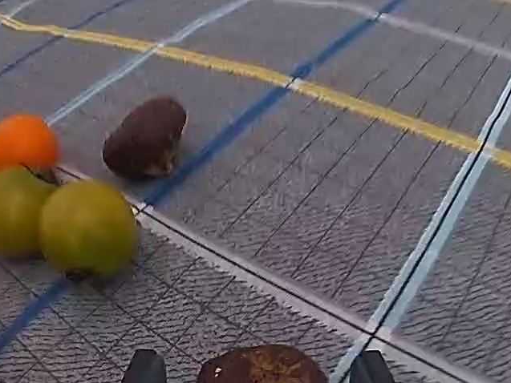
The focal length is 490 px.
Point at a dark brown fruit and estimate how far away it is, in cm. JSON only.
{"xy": [141, 149], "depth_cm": 19.2}
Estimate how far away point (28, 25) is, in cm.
37.5
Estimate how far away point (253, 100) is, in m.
0.244
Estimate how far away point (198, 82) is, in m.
0.261
